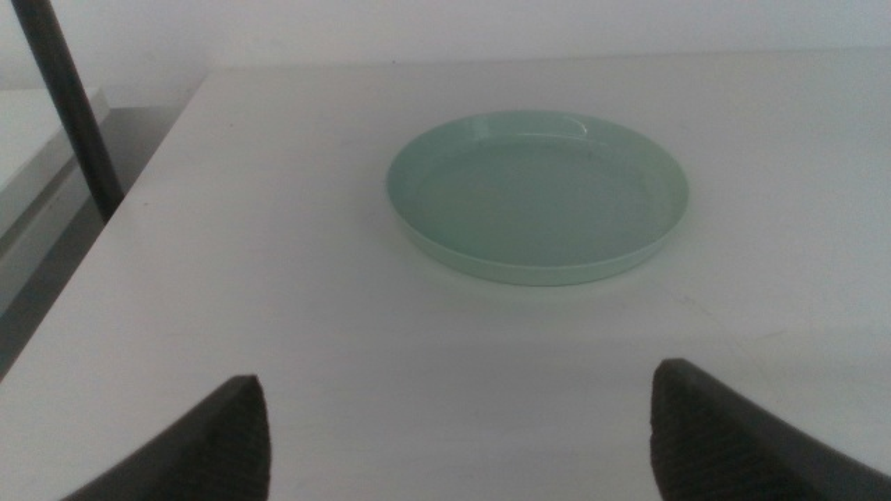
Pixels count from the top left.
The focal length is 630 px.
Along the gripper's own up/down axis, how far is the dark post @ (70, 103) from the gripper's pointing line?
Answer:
Around 0.8 inches up, I think.
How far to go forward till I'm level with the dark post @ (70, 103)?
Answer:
Approx. 11.3 inches.
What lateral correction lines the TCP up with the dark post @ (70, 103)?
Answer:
For the dark post @ (70, 103): 9.0 inches left.
